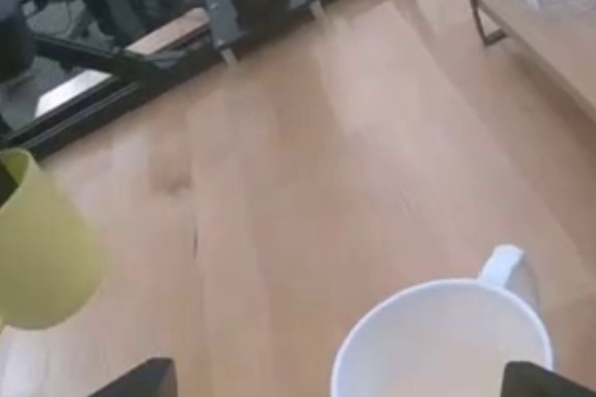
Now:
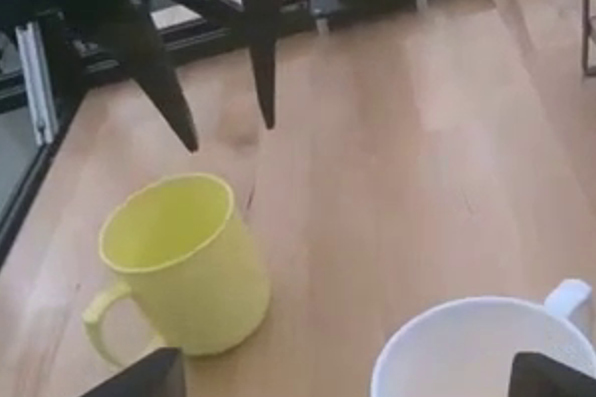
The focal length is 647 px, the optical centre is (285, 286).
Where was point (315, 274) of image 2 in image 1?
[272, 298]
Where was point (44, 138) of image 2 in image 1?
out of view
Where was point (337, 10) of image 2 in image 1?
[240, 37]
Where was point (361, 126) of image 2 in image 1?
[286, 144]
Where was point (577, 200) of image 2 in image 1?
[502, 166]
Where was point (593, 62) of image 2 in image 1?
[488, 30]
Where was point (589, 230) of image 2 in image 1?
[520, 192]
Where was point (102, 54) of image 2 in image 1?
[24, 134]
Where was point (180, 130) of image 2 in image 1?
moved
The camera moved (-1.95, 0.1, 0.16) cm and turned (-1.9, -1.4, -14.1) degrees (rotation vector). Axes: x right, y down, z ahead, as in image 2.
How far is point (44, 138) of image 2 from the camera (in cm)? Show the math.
In image 1: out of view, so can't triangulate
Estimated depth ~ 70.2 cm
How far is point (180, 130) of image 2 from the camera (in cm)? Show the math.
In image 1: it moved, so can't triangulate
Estimated depth ~ 32.1 cm
